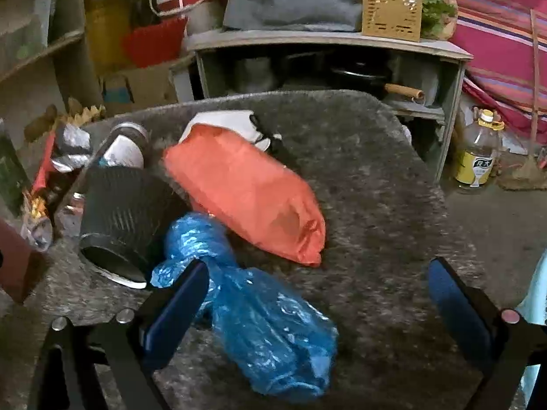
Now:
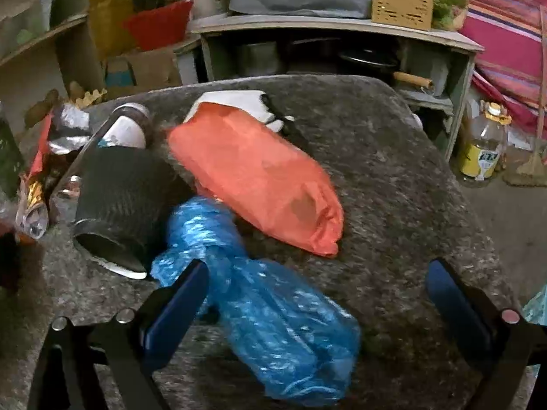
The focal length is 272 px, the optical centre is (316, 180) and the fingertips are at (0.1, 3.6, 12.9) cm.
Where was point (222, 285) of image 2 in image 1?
[214, 291]
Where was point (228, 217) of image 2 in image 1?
[220, 231]
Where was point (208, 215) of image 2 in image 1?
[201, 229]
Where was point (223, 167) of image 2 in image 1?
[216, 184]
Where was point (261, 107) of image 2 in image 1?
[251, 127]
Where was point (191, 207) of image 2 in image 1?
[186, 222]
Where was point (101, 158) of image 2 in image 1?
[102, 177]
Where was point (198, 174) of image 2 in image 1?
[193, 191]
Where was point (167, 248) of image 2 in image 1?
[165, 258]
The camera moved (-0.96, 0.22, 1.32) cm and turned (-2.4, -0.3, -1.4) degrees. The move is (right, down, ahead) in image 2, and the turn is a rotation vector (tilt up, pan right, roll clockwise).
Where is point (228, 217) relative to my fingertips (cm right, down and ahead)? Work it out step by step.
In image 1: (220, 231)
Lens distortion: small
Without the rotation = (220, 231) rotated by (2.4, 0.3, 1.4) degrees = (221, 217)
Shift in x = 221 - 228 = -7 px, too small to triangulate
Depth by eye ≈ 14.3 cm
Right of the camera ≈ -4.9 cm
Down from the camera ≈ 2.0 cm
Offset = (right, down, depth) - fingertips = (-4.9, 2.0, 14.3) - (0.1, 3.6, 12.9) = (-5.0, -1.6, 1.4) cm
Would the fingertips close on that exact spot? no
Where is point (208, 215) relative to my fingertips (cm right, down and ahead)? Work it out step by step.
In image 1: (201, 229)
Lens distortion: small
Without the rotation = (201, 229) rotated by (2.4, 0.3, 1.4) degrees = (202, 214)
Shift in x = 202 - 208 = -6 px, too small to triangulate
Depth by eye ≈ 13.6 cm
Right of the camera ≈ -5.8 cm
Down from the camera ≈ 1.9 cm
Offset = (right, down, depth) - fingertips = (-5.8, 1.9, 13.6) - (0.1, 3.6, 12.9) = (-5.9, -1.7, 0.7) cm
Would the fingertips close on that exact spot? no
